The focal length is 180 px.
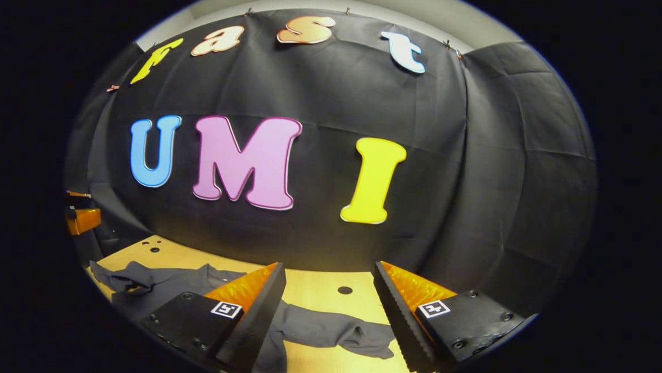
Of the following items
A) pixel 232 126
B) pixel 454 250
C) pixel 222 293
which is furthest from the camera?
pixel 454 250

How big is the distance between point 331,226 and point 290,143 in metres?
0.34

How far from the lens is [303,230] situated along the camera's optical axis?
2.004ft

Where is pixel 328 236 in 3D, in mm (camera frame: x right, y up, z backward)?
(-9, -204, -630)

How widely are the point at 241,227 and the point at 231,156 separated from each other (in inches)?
11.20

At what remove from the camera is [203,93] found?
1.457 ft

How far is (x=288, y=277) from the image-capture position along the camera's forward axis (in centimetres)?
59.9

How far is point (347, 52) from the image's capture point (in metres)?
0.50

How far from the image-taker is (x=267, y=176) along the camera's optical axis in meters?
0.53

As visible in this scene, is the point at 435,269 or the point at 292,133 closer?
the point at 292,133

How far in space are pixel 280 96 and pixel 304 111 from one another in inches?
3.91

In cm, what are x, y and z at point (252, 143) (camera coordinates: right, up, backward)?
(-24.1, 14.9, -50.4)

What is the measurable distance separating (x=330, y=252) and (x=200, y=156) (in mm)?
618

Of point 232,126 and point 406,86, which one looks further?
point 406,86

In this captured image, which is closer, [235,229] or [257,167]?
[257,167]

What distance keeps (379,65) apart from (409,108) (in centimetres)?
22.6

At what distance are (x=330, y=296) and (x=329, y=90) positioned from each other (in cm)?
77.8

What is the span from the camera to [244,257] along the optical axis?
635mm

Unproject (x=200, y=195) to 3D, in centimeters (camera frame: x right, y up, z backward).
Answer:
(-46.0, -3.5, -51.7)

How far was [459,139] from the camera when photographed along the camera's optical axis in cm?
61.5

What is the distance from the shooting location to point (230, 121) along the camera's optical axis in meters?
0.48

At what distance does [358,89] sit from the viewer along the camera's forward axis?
0.53m

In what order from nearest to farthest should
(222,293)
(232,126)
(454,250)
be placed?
(222,293) < (232,126) < (454,250)
